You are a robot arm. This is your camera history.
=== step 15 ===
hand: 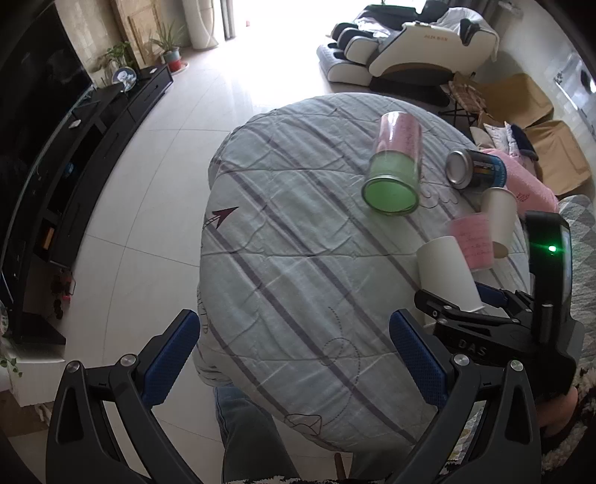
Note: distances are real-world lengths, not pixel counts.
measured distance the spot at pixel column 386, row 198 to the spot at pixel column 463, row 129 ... 173.0 cm
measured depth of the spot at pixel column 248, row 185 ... 25.4 cm
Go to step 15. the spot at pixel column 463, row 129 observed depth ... 119.6 cm
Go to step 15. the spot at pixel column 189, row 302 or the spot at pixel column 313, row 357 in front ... the spot at pixel column 313, row 357
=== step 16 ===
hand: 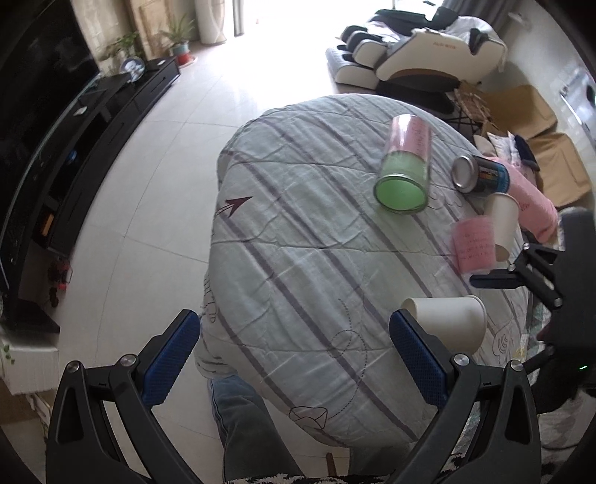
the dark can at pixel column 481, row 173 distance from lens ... 23.5 cm
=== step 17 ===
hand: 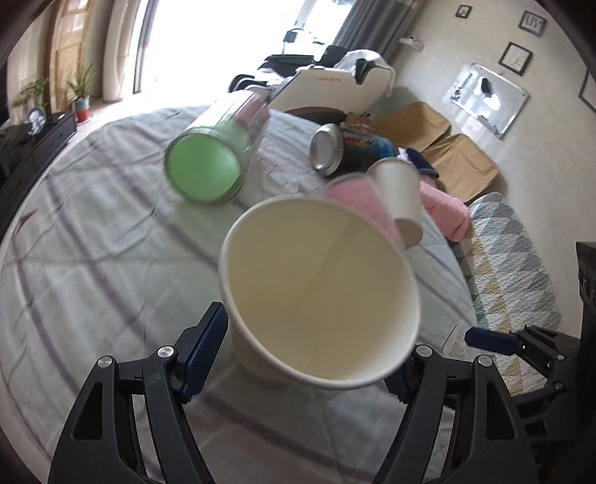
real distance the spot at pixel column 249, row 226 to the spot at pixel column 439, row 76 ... 221.5 cm
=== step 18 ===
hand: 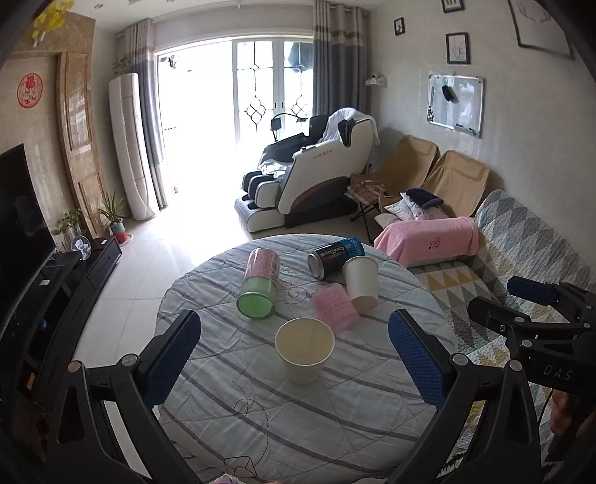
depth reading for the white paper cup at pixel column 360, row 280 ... 38.8 cm
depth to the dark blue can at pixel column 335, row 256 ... 44.2 cm
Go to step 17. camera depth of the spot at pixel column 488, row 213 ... 80.4 cm
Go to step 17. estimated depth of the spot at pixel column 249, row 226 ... 8.1 cm
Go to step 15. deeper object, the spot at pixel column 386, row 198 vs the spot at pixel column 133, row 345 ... the spot at pixel column 133, row 345
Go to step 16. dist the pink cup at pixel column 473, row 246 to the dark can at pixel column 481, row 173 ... 11.9 cm
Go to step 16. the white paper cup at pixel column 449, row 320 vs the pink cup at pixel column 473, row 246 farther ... the pink cup
